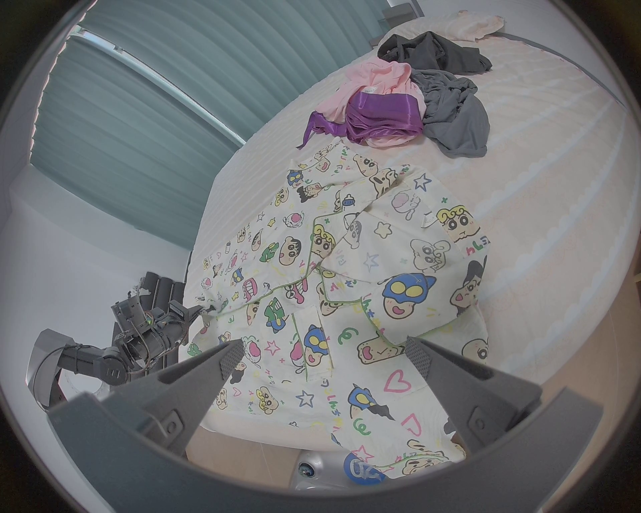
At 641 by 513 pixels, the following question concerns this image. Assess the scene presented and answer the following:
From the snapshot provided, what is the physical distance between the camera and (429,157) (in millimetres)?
210

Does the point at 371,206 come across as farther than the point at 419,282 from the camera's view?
Yes

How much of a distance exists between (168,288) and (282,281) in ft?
6.920

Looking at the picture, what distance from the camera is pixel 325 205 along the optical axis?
0.910ft

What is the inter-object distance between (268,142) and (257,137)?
0.314m

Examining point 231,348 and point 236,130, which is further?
point 236,130

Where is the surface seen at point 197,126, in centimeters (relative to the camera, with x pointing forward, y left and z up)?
(102.6, 101.9, 107.9)

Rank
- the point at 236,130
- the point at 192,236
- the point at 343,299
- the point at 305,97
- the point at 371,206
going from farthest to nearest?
the point at 192,236 > the point at 236,130 > the point at 305,97 > the point at 371,206 > the point at 343,299

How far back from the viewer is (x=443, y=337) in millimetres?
134

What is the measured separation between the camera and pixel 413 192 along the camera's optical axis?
0.195m

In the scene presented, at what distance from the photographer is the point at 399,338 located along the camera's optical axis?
5.75 inches

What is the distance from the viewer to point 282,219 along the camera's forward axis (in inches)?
13.64

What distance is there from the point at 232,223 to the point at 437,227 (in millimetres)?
546

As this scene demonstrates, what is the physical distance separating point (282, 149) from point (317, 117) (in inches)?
7.70

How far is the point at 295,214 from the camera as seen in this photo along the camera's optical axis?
1.067ft

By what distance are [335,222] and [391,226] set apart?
0.081 m

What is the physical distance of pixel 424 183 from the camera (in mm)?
187

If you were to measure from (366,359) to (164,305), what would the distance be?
216.4 cm

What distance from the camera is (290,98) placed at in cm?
107.5

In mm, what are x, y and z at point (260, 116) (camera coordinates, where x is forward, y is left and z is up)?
(1127, 488, 1151)

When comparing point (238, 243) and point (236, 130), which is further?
point (236, 130)

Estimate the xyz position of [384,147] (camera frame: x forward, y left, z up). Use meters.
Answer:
(0.263, -0.114, 0.194)

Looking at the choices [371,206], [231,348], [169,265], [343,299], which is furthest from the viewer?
[169,265]
